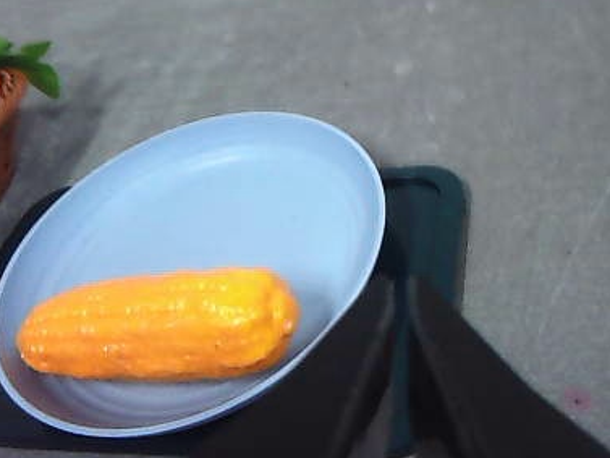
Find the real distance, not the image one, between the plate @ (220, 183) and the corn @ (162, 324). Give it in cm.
Somewhere around 13.1 centimeters.
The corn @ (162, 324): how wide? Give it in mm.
Something like 44 millimeters.
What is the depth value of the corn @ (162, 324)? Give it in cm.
Maybe 30.3 centimeters.
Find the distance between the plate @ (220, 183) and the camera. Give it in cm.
I'd estimate 42.5 centimeters.
